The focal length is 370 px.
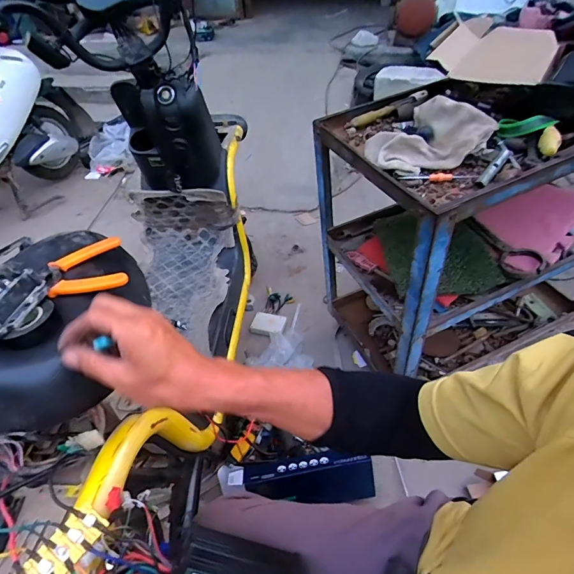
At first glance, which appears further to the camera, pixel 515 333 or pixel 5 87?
pixel 5 87

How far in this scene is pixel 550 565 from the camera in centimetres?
23.4

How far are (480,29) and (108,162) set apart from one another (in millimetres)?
1871

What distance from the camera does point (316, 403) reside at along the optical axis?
38.2cm

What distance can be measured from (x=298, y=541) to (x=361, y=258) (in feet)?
2.02

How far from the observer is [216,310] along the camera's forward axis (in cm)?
88.0

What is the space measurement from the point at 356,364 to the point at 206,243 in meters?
0.58

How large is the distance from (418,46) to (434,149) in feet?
5.98

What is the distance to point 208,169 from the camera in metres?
0.91

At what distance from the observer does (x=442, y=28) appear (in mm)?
2082

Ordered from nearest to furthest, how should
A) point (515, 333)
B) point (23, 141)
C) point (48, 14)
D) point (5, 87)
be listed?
point (48, 14) < point (515, 333) < point (5, 87) < point (23, 141)

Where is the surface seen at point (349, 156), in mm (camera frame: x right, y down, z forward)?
(117, -244, 689)

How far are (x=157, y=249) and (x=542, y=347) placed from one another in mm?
945

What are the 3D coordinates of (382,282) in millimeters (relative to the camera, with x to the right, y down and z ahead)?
(222, -10, 850)

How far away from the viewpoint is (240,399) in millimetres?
357

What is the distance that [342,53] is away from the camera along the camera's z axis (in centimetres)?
205.2

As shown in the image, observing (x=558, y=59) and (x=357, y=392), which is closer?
(x=357, y=392)

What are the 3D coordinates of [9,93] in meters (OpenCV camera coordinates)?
(-1.179, -0.821, 1.559)

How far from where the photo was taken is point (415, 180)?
624 mm

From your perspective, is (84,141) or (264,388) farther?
(84,141)

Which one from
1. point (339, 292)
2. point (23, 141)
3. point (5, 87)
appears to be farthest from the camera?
point (23, 141)

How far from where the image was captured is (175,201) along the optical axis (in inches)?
37.60

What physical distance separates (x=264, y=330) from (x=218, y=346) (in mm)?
408
